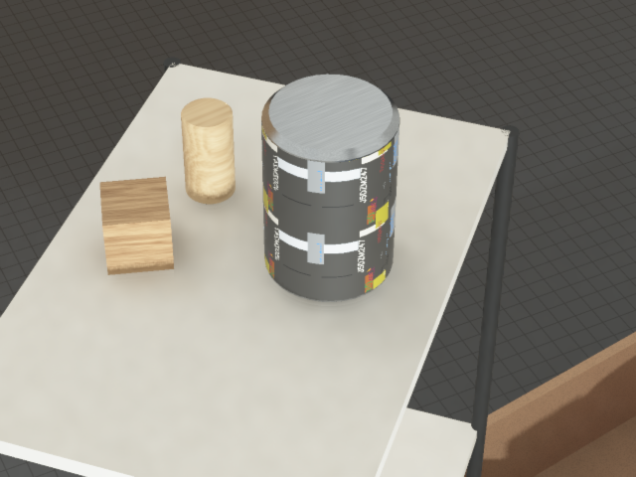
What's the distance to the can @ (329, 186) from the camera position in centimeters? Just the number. 85.6
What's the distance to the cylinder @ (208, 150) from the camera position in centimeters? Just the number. 95.1
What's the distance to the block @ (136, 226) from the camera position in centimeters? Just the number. 91.2
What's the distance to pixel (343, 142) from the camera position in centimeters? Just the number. 84.9
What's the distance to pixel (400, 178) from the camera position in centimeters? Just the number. 99.9
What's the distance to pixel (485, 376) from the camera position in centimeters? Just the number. 117.8
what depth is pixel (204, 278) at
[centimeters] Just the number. 93.2
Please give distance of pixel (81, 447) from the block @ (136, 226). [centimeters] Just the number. 13.8
